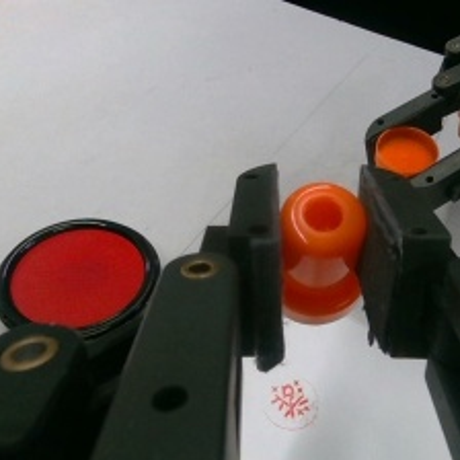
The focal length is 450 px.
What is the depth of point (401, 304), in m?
0.088
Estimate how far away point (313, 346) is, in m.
0.205
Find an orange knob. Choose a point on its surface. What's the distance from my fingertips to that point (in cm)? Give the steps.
Where the fingertips would meet: pixel (307, 227), depth: about 10.8 cm
Orange knob: pixel (321, 210), depth: about 10.5 cm
Forward = object depth - fingertip depth = 10.5 - 10.8 = -0.3 cm
Right of the fingertips: about 0.3 cm
Down from the fingertips: about -0.4 cm
Total distance = sqrt(forward^2 + right^2 + down^2) = sqrt((-0.3)^2 + 0.3^2 + (-0.4)^2) = 0.6 cm
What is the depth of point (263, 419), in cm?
17.8
